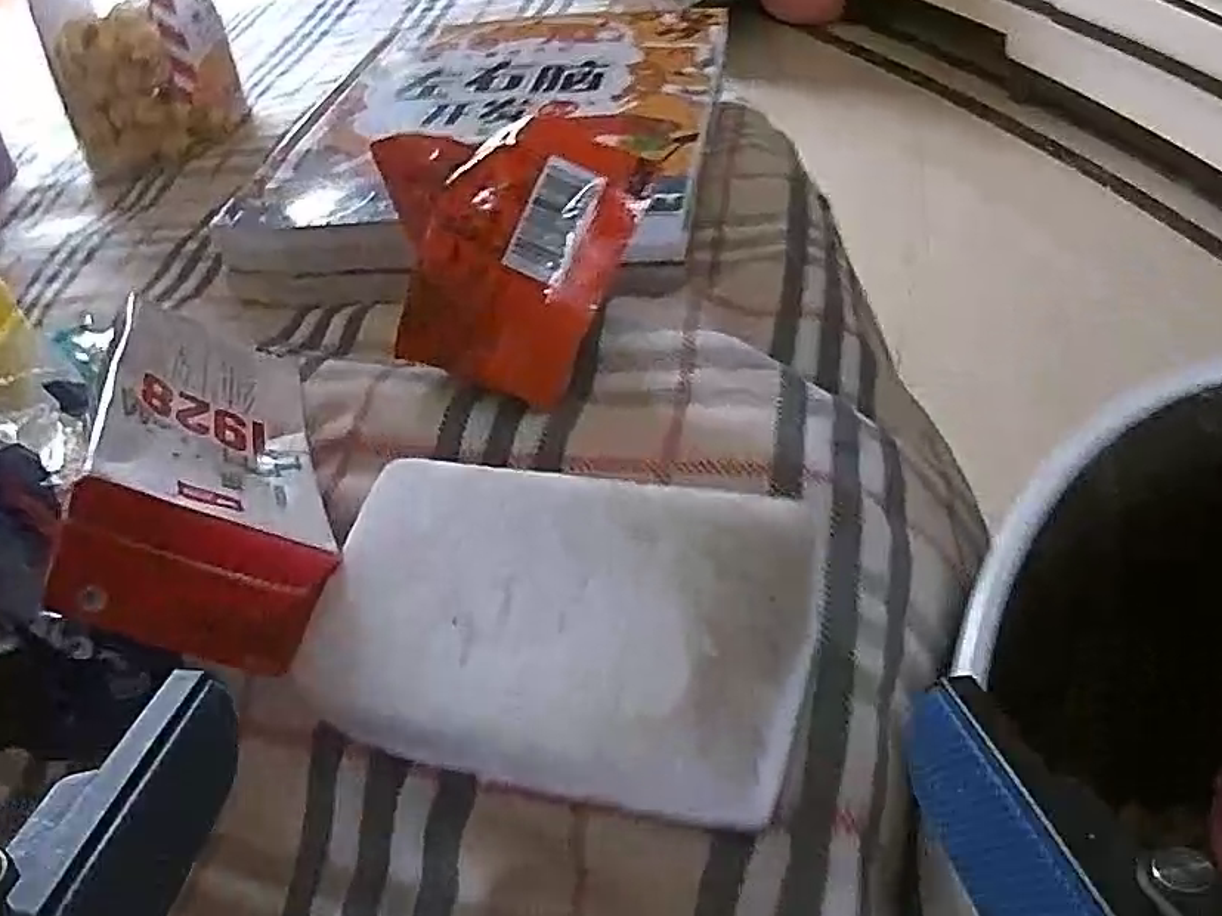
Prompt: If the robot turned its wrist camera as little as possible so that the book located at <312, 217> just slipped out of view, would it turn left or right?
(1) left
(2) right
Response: (2) right

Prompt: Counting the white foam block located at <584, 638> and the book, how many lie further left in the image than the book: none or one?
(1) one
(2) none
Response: (2) none

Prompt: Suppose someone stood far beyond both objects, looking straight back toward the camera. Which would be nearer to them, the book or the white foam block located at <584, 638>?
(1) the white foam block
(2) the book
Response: (2) the book

